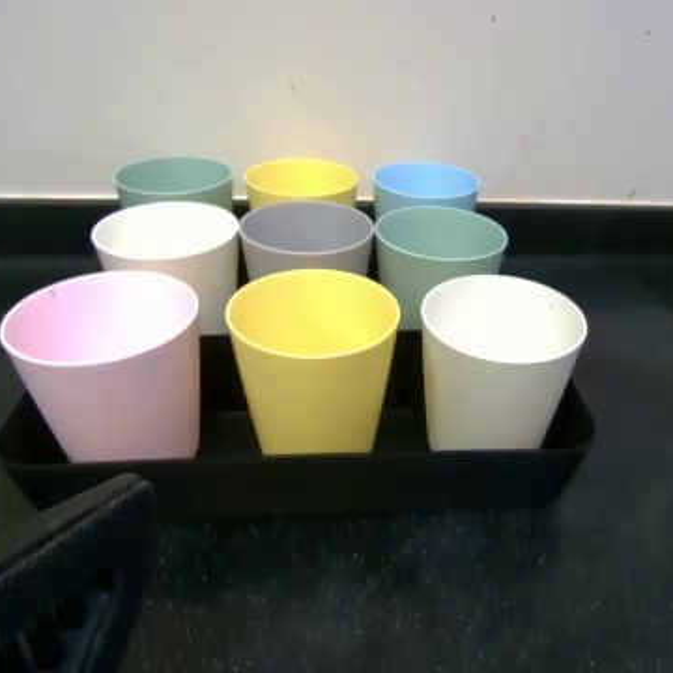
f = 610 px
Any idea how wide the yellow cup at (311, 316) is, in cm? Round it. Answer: Edge to edge, the yellow cup at (311, 316) spans 6 centimetres.
